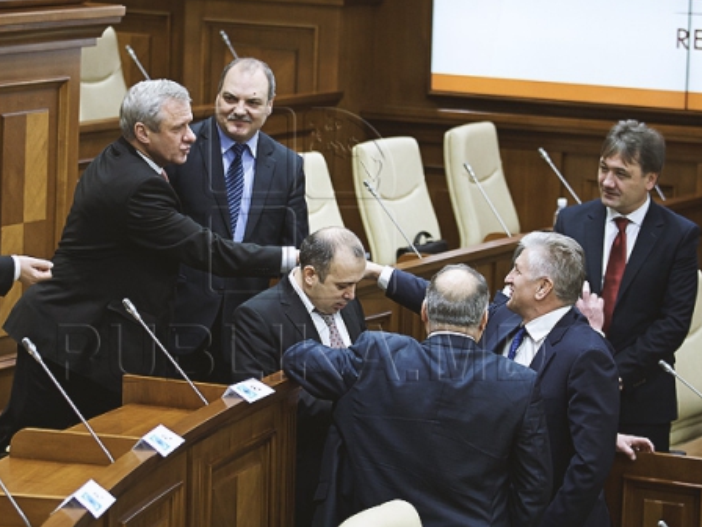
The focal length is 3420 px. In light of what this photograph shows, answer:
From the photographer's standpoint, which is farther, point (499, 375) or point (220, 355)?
point (220, 355)

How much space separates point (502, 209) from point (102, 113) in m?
1.80

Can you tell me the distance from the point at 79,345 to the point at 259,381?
0.83m

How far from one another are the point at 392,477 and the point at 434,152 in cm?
894

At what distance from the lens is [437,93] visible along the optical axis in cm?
1614

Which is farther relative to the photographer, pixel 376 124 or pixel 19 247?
pixel 376 124

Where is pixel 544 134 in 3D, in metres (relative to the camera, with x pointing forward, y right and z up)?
(15.69, 0.89, 0.59)

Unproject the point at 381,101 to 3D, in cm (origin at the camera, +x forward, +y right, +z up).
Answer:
(1641, 15, 78)

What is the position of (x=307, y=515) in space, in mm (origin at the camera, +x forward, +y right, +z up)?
(8112, -102, -597)

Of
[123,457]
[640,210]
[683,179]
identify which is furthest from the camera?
[683,179]

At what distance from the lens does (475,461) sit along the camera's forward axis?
7273mm

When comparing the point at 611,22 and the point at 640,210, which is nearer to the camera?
the point at 640,210

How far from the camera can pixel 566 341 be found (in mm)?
7767

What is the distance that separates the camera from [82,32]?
11.0 m

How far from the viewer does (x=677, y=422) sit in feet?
36.8

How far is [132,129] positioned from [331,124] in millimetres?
7354

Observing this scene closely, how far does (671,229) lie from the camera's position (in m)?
9.30

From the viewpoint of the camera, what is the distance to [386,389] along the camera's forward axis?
734 centimetres

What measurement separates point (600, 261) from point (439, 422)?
2215mm

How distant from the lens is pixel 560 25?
15.8m

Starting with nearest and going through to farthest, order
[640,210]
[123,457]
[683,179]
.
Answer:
[123,457], [640,210], [683,179]

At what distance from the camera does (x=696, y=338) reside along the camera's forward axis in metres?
11.8

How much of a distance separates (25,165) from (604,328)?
220cm
